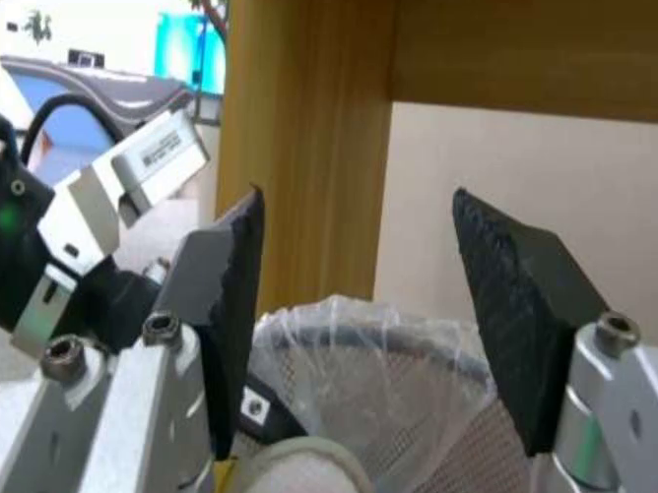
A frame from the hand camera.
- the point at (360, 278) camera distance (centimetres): 77.8
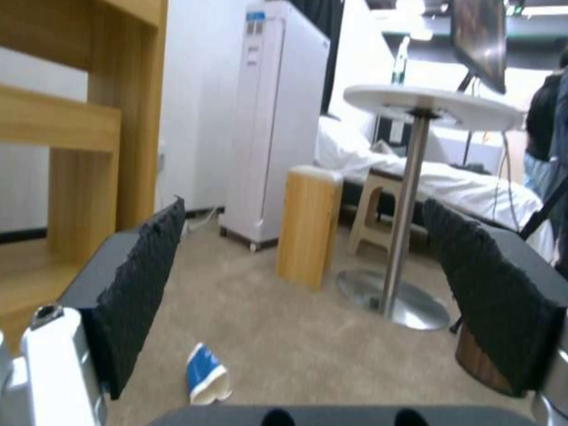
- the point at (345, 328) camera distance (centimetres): 110.7
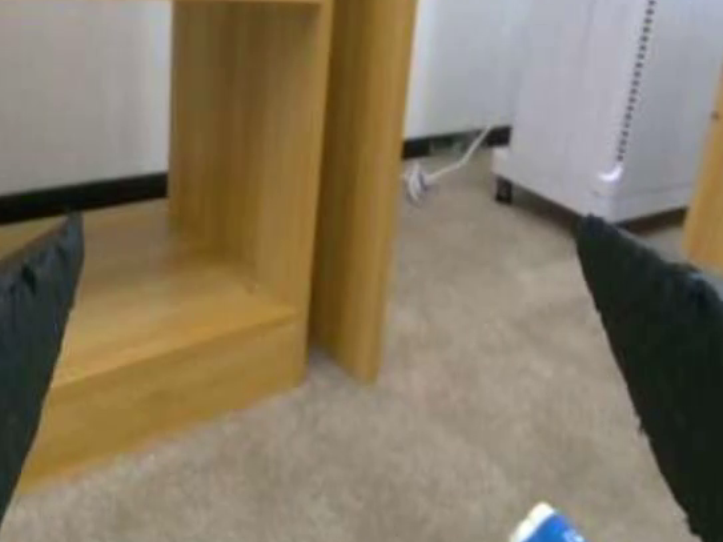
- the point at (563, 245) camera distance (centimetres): 142.4
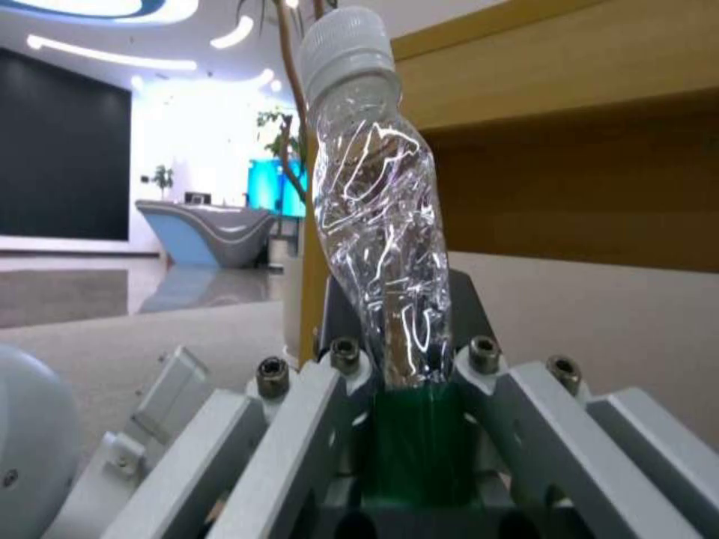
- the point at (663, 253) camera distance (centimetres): 55.6
